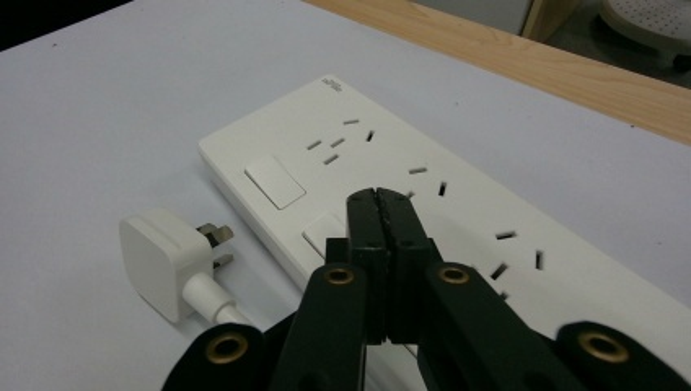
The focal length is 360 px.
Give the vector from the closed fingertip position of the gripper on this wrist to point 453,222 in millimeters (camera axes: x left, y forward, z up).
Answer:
(-33, 23, -4)

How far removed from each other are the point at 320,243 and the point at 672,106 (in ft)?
0.87

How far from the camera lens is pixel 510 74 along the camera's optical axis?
10.65 inches

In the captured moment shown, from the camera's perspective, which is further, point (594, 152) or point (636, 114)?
point (636, 114)

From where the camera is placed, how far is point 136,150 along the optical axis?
0.21 meters

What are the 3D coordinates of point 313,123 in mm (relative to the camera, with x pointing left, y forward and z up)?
(15, 176, 36)

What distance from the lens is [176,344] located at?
0.14 metres

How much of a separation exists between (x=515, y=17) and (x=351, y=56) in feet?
3.86

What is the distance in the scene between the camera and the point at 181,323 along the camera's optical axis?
5.54 inches

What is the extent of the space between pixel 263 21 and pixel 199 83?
92 mm

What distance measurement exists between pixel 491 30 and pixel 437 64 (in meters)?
0.11

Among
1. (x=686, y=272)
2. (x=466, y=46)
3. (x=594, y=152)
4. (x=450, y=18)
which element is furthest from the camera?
(x=450, y=18)

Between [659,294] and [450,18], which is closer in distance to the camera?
[659,294]

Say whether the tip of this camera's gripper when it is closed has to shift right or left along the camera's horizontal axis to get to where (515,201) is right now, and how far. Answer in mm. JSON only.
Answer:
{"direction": "right", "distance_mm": 59}

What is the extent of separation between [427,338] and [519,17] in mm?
1372

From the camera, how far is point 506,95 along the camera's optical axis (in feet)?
0.72

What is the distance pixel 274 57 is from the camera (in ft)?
0.86

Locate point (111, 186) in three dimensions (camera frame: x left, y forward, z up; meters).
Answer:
(0.125, 0.189, 0.005)

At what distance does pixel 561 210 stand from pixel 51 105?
317 mm

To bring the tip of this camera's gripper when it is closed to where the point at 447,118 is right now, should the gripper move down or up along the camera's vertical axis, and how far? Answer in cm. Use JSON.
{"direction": "up", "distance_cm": 5.2}

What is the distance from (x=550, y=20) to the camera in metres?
1.27

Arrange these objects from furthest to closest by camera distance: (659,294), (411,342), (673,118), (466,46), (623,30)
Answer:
1. (623,30)
2. (466,46)
3. (673,118)
4. (659,294)
5. (411,342)

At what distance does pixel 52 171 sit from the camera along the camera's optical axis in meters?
0.20

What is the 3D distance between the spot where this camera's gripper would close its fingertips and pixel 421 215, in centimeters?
3.3

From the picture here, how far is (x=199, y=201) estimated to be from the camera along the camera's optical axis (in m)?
0.18

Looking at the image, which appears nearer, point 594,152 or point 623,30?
point 594,152

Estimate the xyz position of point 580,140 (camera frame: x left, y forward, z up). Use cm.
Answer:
(-13.0, 19.4, 3.0)
